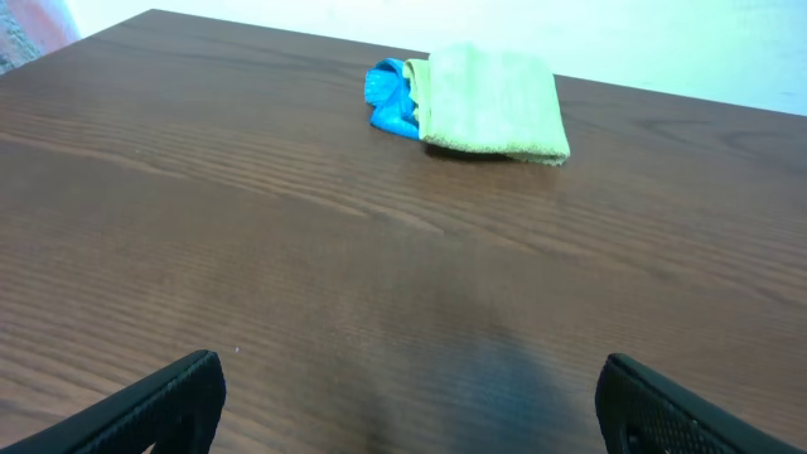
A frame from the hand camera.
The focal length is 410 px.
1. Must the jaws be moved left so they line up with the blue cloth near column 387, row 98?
yep
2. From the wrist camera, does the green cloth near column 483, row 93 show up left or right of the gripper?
The green cloth near column 483, row 93? right.
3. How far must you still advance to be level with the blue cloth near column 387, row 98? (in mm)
About 368 mm, forward only.
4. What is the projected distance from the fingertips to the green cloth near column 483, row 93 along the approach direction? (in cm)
About 32.7 cm.
